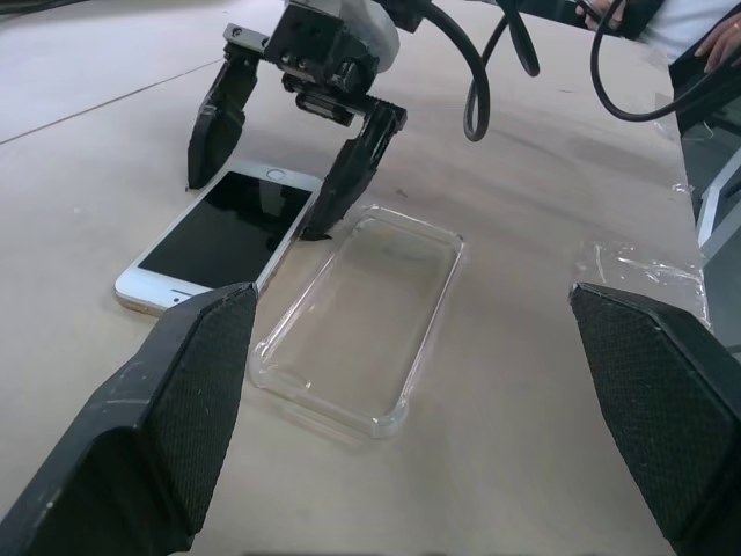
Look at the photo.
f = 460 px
### Can you estimate how wide the case located at <343, 356> actually is (mm)?
approximately 54 millimeters

